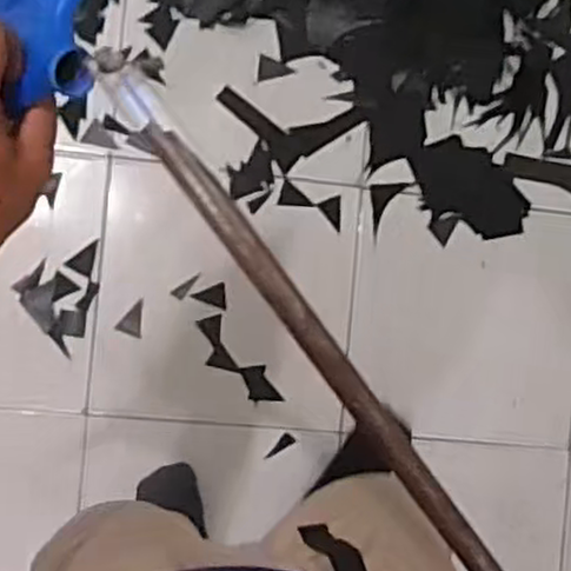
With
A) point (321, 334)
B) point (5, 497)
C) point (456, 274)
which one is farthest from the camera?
point (456, 274)

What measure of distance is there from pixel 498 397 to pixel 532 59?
0.561 meters

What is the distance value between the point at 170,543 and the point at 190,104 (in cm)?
84.9

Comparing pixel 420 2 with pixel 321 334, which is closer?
pixel 321 334

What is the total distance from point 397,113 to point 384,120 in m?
0.024

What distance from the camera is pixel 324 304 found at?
1349mm

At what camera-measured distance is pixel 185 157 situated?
1.371ft

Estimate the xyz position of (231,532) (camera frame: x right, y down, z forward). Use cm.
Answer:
(-8.3, 38.3, 129.4)

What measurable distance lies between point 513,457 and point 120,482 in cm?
64.0

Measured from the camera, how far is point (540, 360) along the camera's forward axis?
1.400 meters

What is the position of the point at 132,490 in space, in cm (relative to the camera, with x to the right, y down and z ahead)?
(-23.3, 31.4, 128.6)

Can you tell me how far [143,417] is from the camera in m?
1.304

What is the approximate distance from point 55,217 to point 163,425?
0.354 meters

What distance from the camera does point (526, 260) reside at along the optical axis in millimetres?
1393

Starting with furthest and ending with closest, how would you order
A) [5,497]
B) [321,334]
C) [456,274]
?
[456,274] → [5,497] → [321,334]

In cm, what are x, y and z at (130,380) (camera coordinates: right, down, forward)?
(-23.9, 14.8, 130.9)

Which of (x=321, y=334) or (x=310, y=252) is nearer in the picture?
(x=321, y=334)

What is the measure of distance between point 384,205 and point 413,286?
0.457 feet

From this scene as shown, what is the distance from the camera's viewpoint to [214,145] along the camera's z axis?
1.344 m

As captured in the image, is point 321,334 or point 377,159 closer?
point 321,334

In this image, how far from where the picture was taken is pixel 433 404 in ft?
4.474

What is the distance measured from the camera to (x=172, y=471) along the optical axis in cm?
129.7

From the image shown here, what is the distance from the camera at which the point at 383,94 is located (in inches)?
53.71
